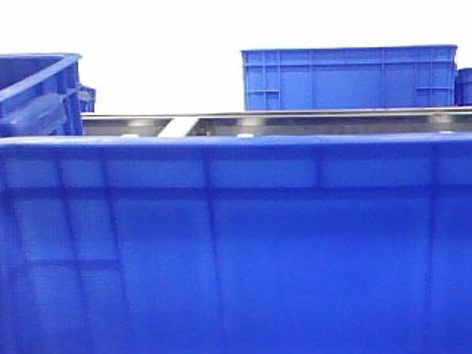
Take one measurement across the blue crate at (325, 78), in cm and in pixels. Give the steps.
Actual size ≈ 42.1 cm
Edges: (246, 80), (454, 75)
Size in pixels = √((454 − 246)² + (80 − 75)²) = 208 px
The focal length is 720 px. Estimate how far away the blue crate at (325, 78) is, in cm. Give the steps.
Depth = focal length × actual size / size in pixels = 720 × 42.1 / 208 = 145.7 cm
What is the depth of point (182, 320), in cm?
49.6
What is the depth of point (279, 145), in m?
0.44
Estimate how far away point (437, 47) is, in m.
1.45
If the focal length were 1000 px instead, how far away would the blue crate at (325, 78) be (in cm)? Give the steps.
Depth = focal length × actual size / size in pixels = 1000 × 42.1 / 208 = 202.4 cm
